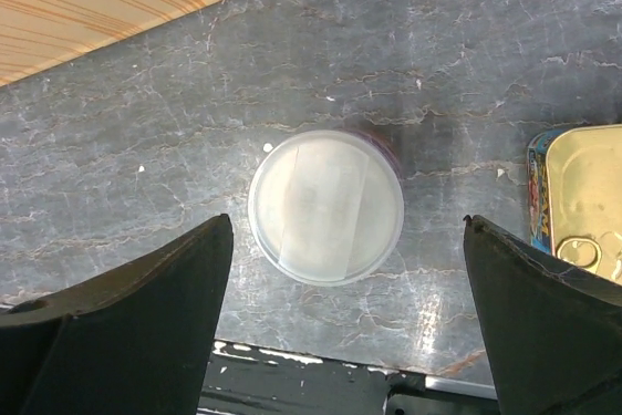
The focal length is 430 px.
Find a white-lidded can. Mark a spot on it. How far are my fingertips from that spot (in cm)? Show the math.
Where the fingertips would meet: pixel (346, 231), depth ≈ 14.9 cm
White-lidded can: pixel (325, 198), depth ≈ 17.7 cm
Forward = object depth - fingertip depth = 17.7 - 14.9 = 2.8 cm
Right of the fingertips ≈ -0.9 cm
Down from the fingertips ≈ -1.0 cm
Distance = √(forward² + right² + down²) = √(2.8² + (-0.9)² + (-1.0)²) = 3.1 cm
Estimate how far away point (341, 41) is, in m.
0.29
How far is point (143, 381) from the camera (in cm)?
8.8
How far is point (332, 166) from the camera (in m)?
0.17
